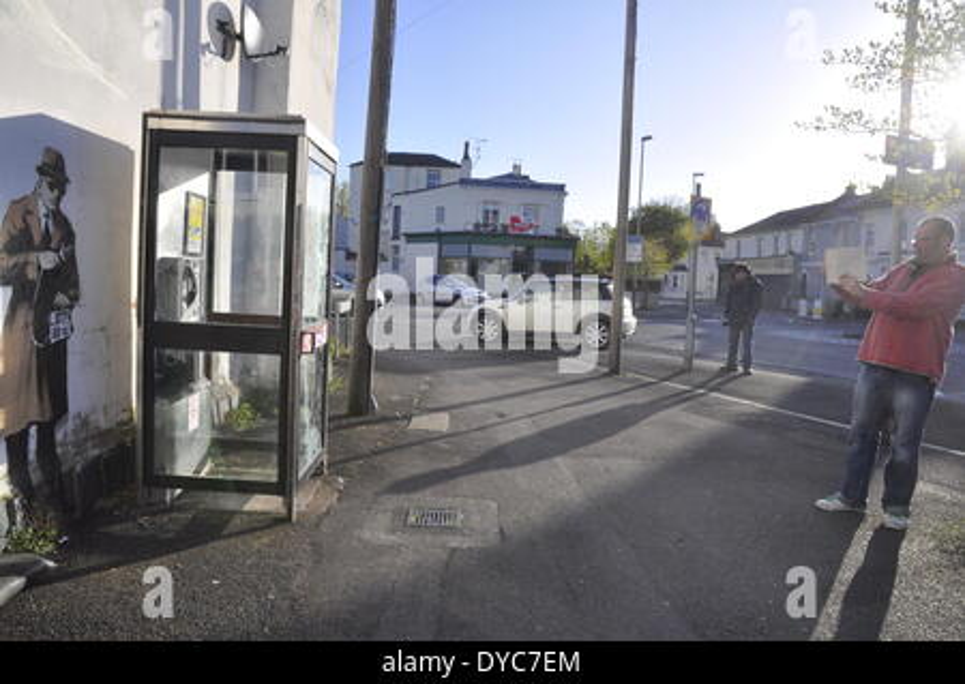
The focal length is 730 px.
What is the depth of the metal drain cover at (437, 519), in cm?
483.2
